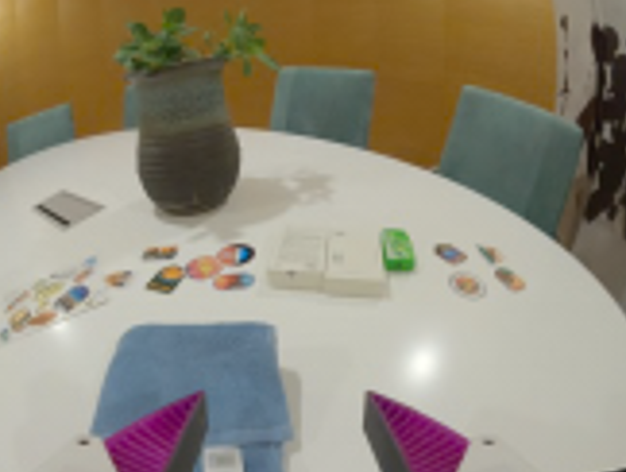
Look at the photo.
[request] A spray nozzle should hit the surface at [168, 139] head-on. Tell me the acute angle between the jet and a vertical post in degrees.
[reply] 78 degrees.
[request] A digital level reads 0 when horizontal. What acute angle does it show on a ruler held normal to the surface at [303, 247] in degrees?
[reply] 89 degrees.
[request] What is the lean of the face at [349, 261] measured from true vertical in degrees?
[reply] 89 degrees.
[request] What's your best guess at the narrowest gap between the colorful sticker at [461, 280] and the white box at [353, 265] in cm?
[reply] 10.6 centimeters.
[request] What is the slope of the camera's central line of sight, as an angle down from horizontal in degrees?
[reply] 31 degrees.
